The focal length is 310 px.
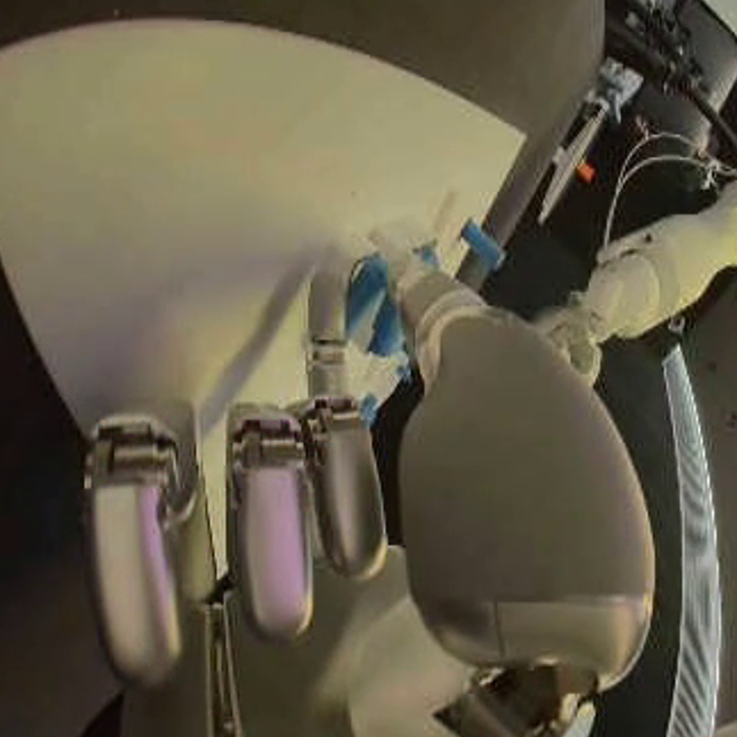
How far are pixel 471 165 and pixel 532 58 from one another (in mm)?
95

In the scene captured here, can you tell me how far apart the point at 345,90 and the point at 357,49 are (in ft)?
0.039

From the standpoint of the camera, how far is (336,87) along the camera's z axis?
0.084 metres

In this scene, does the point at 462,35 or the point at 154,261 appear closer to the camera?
the point at 154,261

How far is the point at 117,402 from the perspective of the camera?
0.267 ft

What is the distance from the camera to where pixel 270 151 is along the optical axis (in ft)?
0.266

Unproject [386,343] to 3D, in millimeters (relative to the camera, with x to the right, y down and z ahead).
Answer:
(11, -13, 191)

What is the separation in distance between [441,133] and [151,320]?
6.07 inches

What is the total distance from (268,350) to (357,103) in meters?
0.094

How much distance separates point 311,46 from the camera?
2.67 inches

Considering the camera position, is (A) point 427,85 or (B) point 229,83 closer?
(B) point 229,83

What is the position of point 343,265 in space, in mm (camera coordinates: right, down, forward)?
(-12, -39, 142)

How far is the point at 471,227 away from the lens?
0.249 m

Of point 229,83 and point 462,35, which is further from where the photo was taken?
point 462,35

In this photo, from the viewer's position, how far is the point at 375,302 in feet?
0.536

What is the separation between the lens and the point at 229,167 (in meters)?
0.074

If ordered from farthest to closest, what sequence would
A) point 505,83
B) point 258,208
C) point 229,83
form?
point 505,83, point 258,208, point 229,83

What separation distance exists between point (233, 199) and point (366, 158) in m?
0.060

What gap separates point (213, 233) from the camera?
0.270 feet

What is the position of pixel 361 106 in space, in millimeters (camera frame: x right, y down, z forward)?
(-3, -76, 96)

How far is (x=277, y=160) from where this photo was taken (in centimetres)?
8.5

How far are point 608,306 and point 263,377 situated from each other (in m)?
0.435

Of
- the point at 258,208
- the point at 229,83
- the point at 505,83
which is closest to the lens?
the point at 229,83
